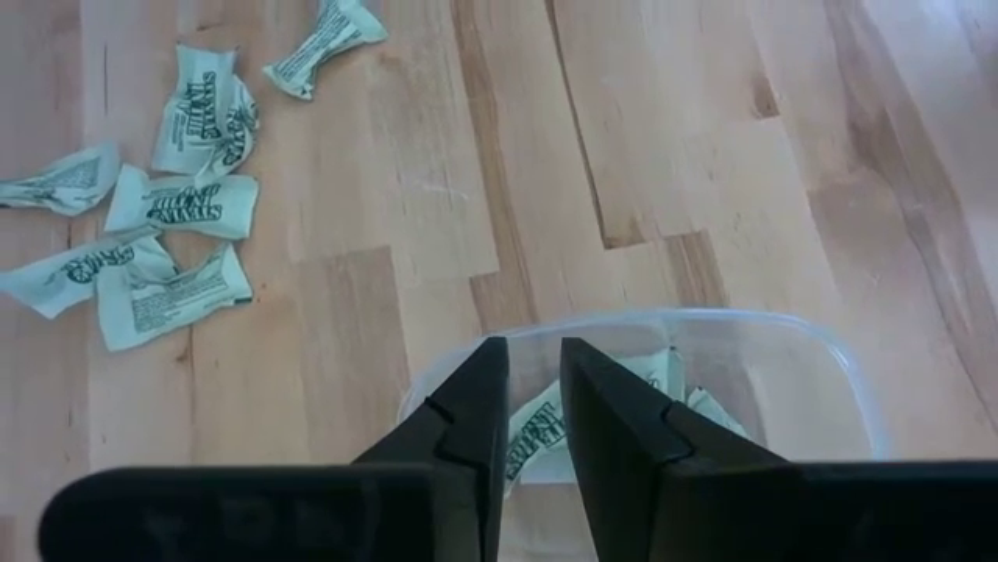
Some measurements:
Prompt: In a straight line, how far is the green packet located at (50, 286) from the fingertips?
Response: 20.6cm.

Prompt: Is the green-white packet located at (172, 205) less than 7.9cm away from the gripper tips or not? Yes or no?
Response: No.

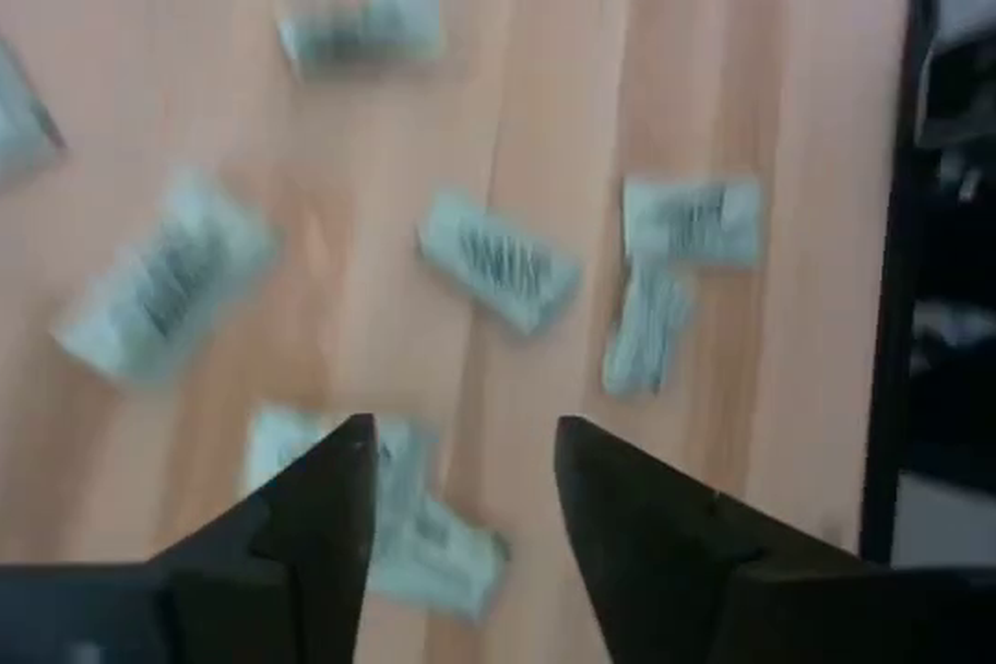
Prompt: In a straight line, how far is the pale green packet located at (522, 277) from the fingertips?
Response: 10.2cm.

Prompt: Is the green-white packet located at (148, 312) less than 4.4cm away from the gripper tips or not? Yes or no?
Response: No.

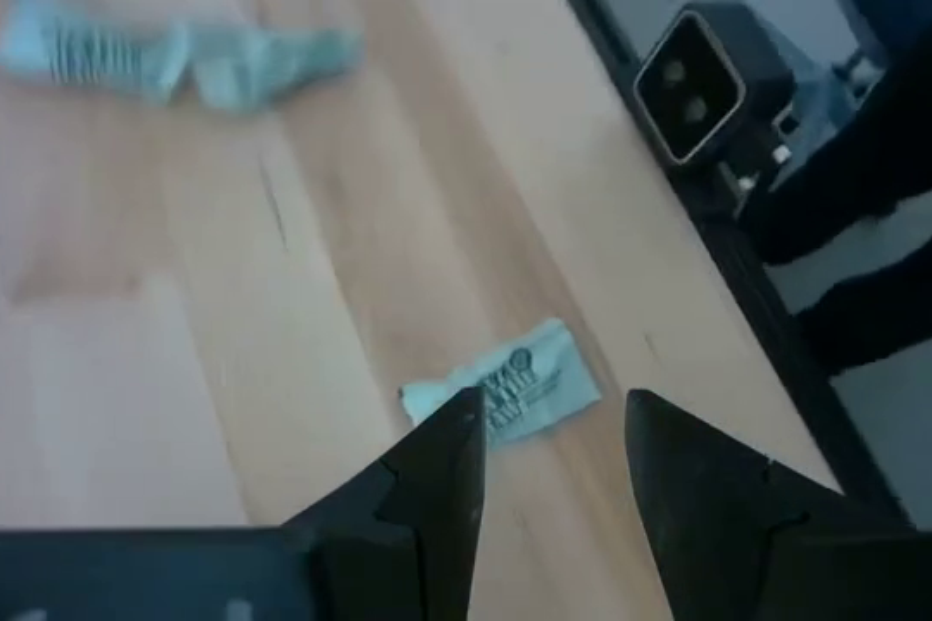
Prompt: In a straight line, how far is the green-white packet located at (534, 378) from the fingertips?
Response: 7.6cm.

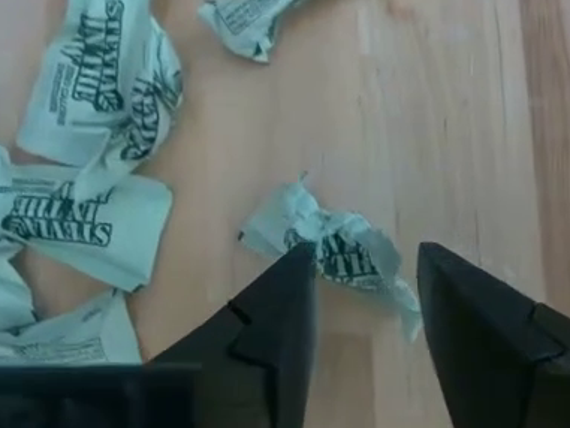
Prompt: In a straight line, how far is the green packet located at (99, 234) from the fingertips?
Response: 7.6cm.

